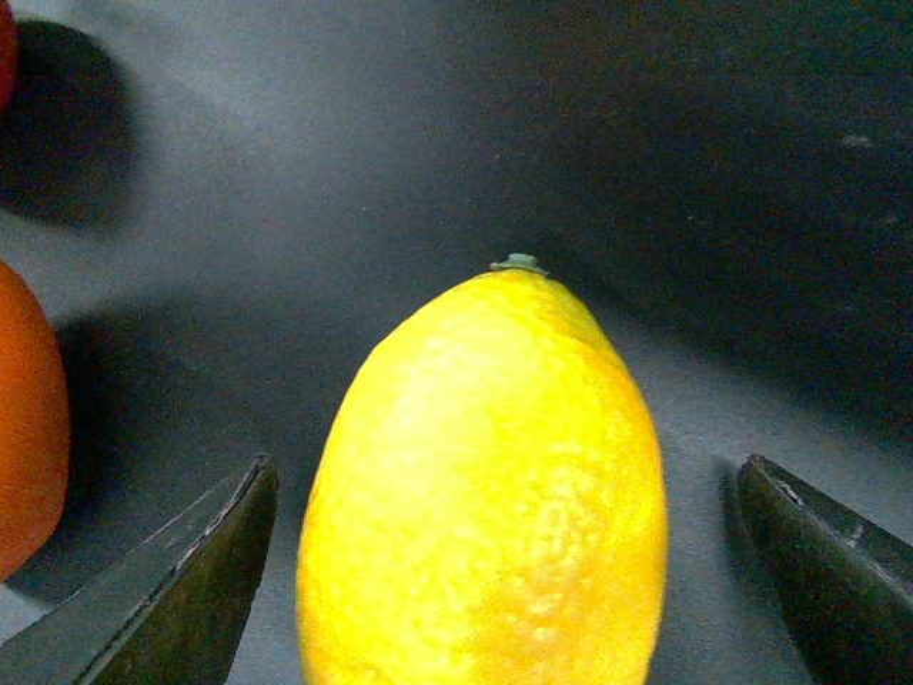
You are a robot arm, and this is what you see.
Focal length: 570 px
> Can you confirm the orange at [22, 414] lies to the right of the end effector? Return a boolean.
False
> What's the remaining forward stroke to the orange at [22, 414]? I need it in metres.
Approx. 0.012 metres.
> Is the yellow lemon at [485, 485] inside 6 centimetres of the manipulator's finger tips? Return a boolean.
True
